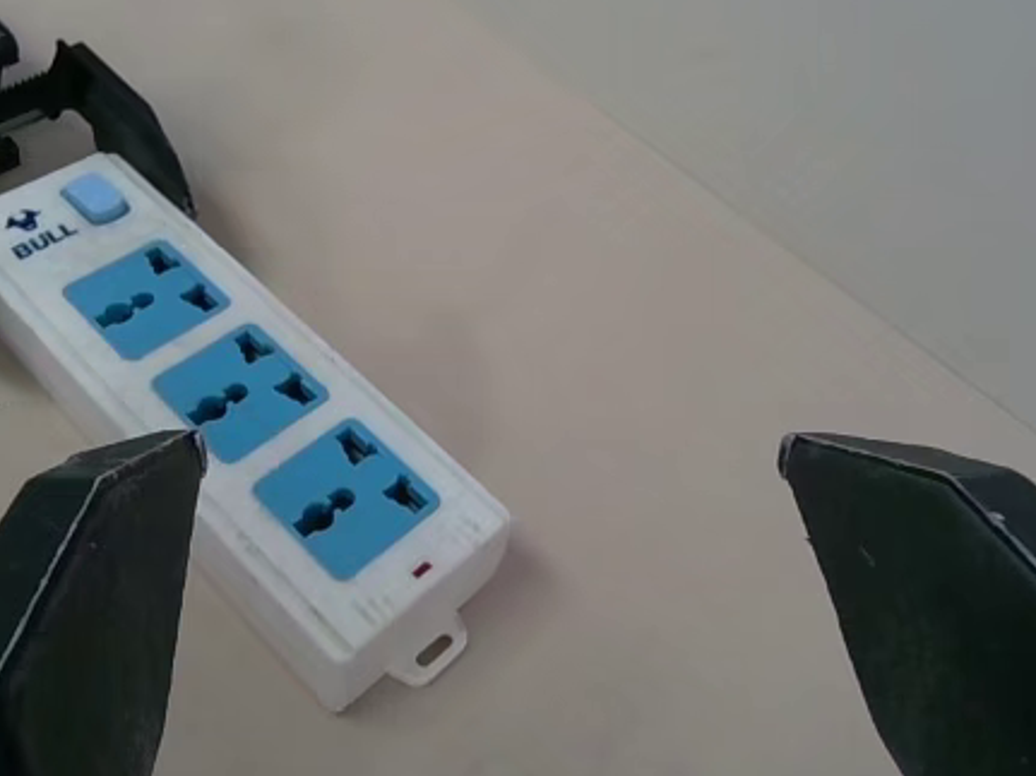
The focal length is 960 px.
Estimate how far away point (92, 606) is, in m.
0.070
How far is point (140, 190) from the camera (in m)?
0.293
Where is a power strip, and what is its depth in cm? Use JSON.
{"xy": [344, 532], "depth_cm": 22.4}
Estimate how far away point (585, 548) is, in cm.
27.3
